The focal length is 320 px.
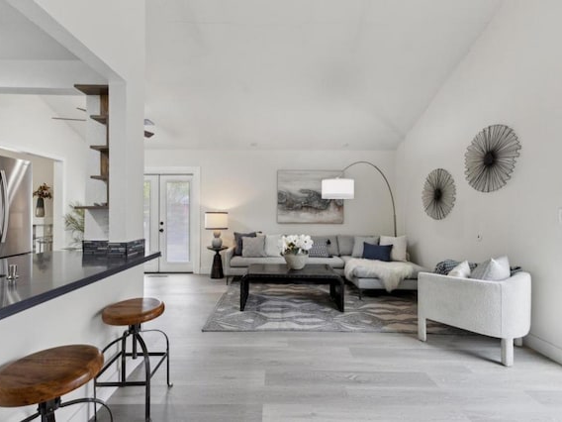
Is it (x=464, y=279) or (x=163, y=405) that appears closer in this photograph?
(x=163, y=405)

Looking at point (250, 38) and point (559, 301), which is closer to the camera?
point (559, 301)

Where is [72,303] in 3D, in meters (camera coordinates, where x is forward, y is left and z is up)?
(1.78, 1.18, -0.52)

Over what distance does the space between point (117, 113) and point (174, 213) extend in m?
3.96

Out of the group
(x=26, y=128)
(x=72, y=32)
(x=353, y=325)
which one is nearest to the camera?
(x=72, y=32)

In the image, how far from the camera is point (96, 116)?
2515 millimetres

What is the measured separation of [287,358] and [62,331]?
1.70m

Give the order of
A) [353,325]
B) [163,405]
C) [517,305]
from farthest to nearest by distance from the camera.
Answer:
[353,325] → [517,305] → [163,405]

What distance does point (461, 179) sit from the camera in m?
4.15

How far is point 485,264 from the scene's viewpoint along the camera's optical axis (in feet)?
9.76

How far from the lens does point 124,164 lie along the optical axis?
2361 millimetres

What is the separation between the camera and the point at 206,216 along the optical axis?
18.6 ft

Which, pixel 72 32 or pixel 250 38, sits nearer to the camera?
pixel 72 32

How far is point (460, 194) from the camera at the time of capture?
13.7 ft

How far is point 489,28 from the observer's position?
3.60m

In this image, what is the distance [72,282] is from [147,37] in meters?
3.14

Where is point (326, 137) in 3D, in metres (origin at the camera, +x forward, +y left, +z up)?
(5.83, -0.80, 1.32)

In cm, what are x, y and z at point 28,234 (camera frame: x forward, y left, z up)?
(387, 312, -29)

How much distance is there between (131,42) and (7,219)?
8.12ft

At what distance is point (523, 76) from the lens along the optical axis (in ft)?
10.2

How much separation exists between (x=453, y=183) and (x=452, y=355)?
233 centimetres

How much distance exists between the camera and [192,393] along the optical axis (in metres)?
2.18

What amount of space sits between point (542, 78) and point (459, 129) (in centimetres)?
129
